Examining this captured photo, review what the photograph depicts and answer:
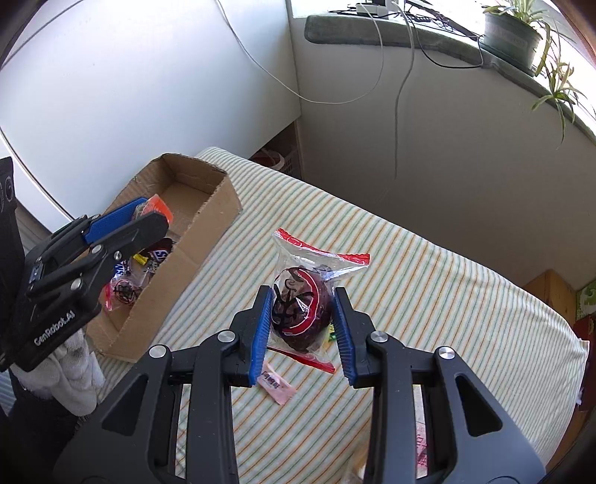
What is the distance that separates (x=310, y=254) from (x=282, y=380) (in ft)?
0.446

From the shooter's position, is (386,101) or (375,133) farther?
(375,133)

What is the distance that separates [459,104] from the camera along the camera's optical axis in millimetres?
317

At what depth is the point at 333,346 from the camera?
0.185 m

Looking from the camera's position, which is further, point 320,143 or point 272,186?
point 320,143

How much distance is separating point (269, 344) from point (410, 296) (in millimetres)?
161

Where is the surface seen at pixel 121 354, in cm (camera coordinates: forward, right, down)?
(16.0, -18.4, 12.4)

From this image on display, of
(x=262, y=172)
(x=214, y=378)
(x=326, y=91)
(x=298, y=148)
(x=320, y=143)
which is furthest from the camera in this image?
(x=298, y=148)

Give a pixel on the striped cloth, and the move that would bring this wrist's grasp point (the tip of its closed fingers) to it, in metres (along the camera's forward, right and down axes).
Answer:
(428, 298), offset (0.074, 0.133, 0.029)

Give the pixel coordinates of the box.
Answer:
(209, 227)

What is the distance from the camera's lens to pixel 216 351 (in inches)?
2.66

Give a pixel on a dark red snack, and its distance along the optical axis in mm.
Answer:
(302, 307), 101 mm

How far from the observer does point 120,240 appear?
9.8cm

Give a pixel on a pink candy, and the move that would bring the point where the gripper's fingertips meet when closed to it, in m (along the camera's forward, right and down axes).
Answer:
[278,382], offset (0.049, -0.020, 0.098)

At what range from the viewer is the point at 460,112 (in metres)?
0.329

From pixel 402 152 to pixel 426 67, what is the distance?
9.05 inches

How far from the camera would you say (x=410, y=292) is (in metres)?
0.210

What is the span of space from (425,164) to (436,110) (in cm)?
14.4

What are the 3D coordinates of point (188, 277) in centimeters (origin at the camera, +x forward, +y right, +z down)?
(23.5, -12.4, 4.8)

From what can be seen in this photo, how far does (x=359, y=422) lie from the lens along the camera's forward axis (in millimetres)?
151

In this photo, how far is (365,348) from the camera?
0.073 meters
